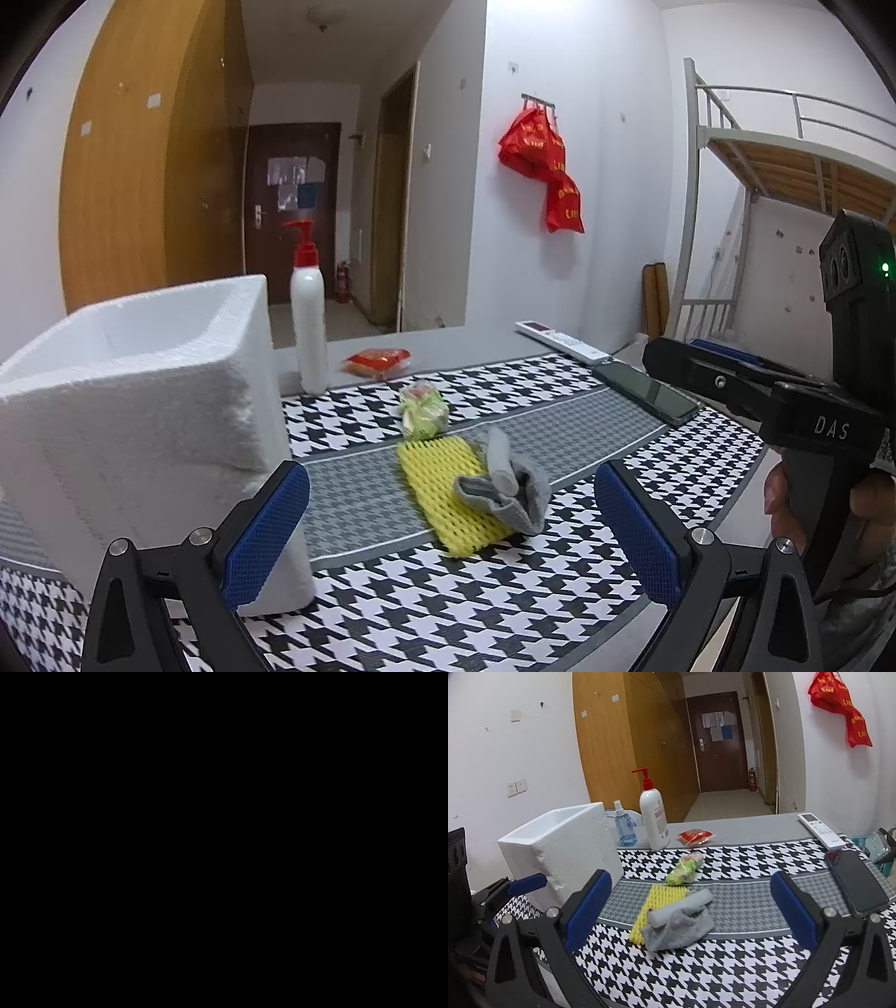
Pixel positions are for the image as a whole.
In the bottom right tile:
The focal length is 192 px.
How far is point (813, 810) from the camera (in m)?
1.190
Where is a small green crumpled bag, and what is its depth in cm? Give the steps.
Pixel: (685, 870)
Edge pixels: (676, 863), (695, 878)
Apparent span = √((695 − 676)² + (878 − 863)²) = 24 px
True span ≈ 4.3 cm
Distance from the camera = focal length × true span ÷ apparent span = 192 × 4.3 ÷ 24 = 34.4 cm
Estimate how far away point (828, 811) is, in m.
1.161
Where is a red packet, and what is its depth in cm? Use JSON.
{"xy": [696, 838], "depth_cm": 44.1}
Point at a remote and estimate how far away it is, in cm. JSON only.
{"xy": [819, 829], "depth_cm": 37.2}
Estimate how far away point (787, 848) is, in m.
0.368
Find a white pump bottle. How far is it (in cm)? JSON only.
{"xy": [655, 818], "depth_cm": 43.2}
